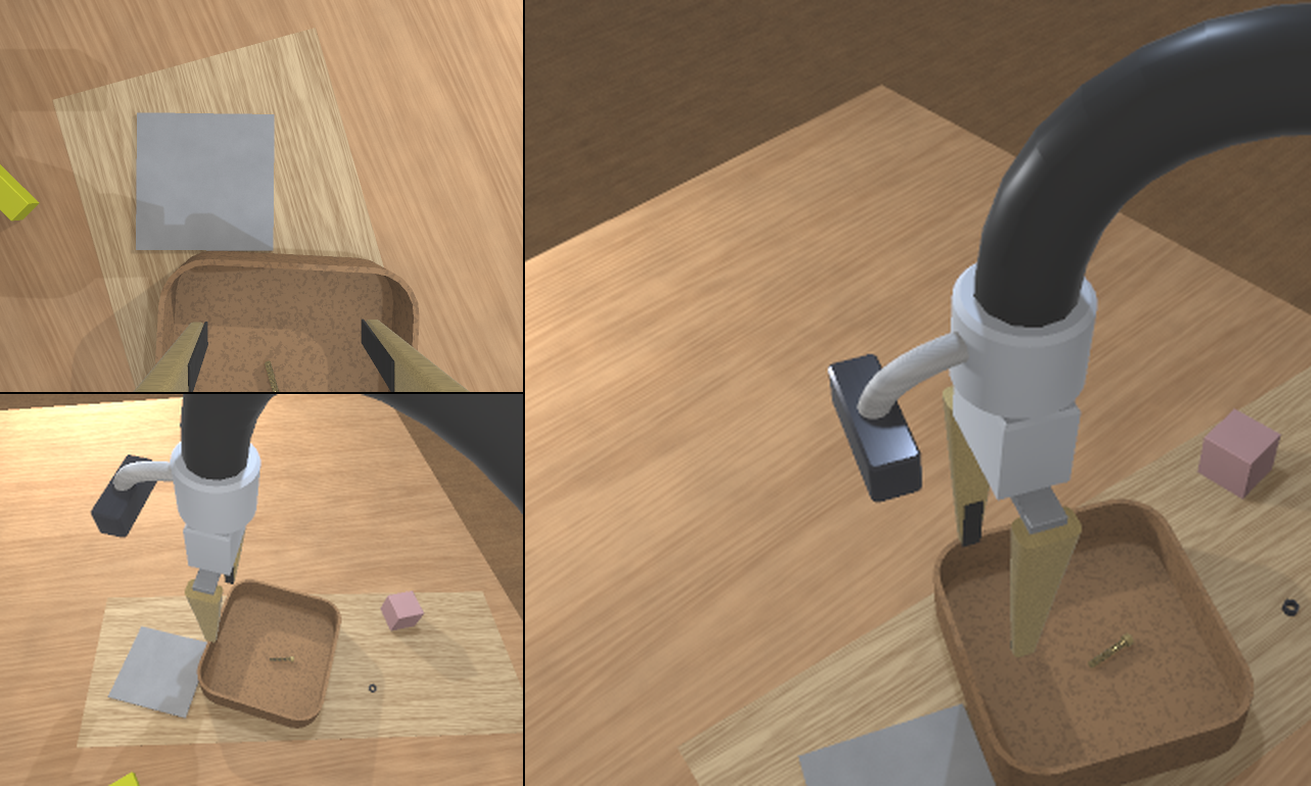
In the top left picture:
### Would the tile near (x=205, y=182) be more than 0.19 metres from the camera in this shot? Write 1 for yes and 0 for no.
1

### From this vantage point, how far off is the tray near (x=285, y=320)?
0.267 metres.

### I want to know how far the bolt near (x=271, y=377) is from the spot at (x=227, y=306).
0.062 metres.

